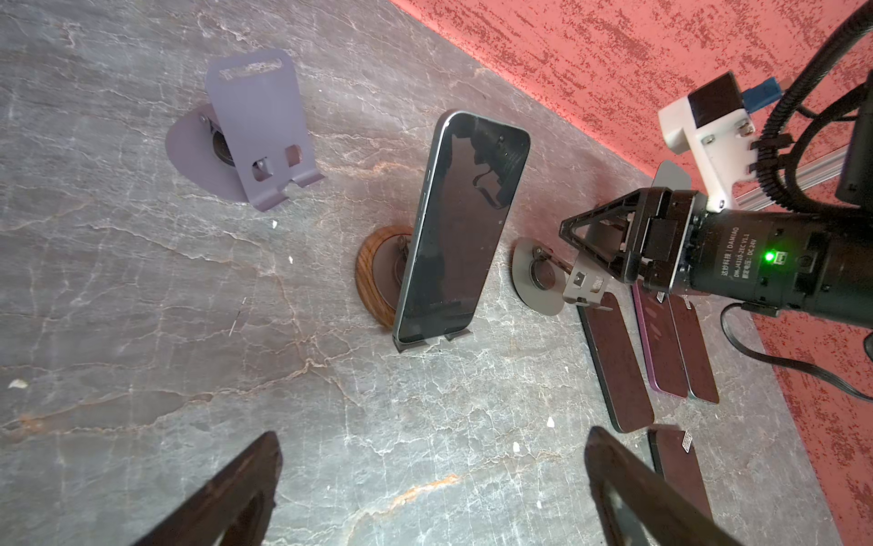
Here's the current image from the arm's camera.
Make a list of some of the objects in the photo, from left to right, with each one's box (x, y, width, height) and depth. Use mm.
1. purple phone stand: [166, 49, 158, 163], 198 mm
2. wooden base phone stand: [356, 225, 57, 104], 255 mm
3. black smartphone: [393, 110, 137, 236], 180 mm
4. silver phone stand: [511, 238, 100, 78], 351 mm
5. black smartphone: [577, 292, 77, 141], 342 mm
6. black smartphone: [632, 281, 56, 117], 400 mm
7. black smartphone: [648, 429, 64, 91], 345 mm
8. black smartphone: [669, 294, 50, 110], 432 mm

